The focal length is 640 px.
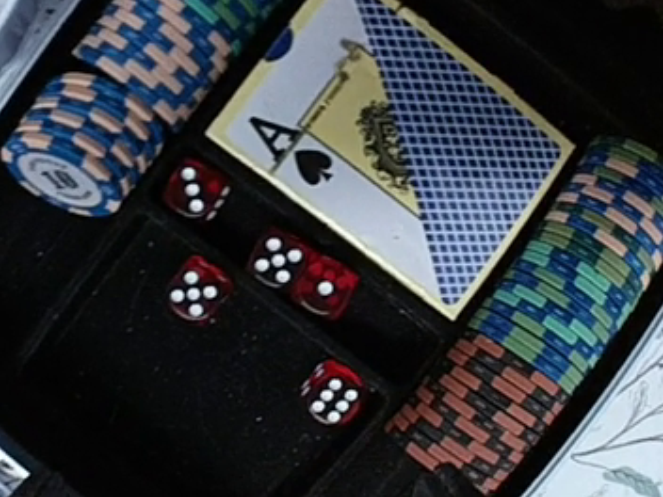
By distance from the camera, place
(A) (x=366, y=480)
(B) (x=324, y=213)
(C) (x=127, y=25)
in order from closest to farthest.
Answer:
(C) (x=127, y=25) → (B) (x=324, y=213) → (A) (x=366, y=480)

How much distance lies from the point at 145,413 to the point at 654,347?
0.182 metres

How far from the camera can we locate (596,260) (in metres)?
0.169

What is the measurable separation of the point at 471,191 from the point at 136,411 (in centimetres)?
12.7

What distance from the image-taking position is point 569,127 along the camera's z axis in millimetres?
184

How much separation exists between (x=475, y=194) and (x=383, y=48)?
49mm

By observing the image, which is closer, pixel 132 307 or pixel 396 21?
pixel 396 21

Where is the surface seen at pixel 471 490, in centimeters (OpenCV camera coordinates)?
(2.1, 3.5, 8.8)

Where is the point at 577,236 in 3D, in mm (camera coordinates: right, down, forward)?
(69, -2, 173)

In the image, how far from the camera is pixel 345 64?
0.175 m

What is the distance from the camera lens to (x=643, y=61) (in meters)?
0.163

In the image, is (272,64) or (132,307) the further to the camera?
(132,307)

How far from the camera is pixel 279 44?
173mm

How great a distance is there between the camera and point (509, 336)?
0.173 meters

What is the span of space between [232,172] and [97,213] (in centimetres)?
4.6

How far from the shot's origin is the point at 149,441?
20.3cm

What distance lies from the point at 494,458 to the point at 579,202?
75mm

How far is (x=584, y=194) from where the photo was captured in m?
0.176

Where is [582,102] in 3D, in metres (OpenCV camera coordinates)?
(0.075, -0.041, 0.176)

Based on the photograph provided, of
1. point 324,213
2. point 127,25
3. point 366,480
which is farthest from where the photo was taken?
point 366,480

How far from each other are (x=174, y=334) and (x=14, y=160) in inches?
2.93

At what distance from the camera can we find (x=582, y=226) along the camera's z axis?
6.82 inches

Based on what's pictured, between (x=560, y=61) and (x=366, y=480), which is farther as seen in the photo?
(x=366, y=480)
